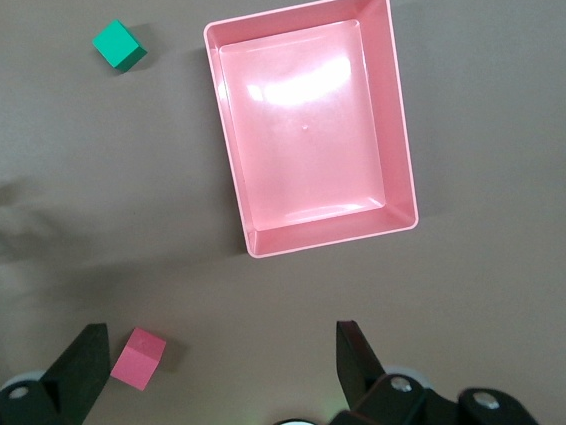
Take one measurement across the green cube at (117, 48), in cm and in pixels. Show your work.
True size ≈ 5.0 cm
Opposite edges: (106, 58), (132, 35)
Size in the image = √((132 − 106)² + (58 − 35)²) = 35 px
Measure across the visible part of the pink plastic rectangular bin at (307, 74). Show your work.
True size ≈ 32.1 cm
Opposite edges: (294, 7), (341, 241)
Size in the image = √((341 − 294)² + (241 − 7)²) = 239 px
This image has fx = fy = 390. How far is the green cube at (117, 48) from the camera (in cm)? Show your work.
Depth = focal length × true size / size in the image = 390 × 5.0 / 35 = 55.7 cm
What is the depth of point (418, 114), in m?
0.605
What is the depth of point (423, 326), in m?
0.663
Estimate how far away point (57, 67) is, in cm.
59.8
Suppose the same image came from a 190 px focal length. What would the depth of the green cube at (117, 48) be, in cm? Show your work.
Depth = focal length × true size / size in the image = 190 × 5.0 / 35 = 27.1 cm
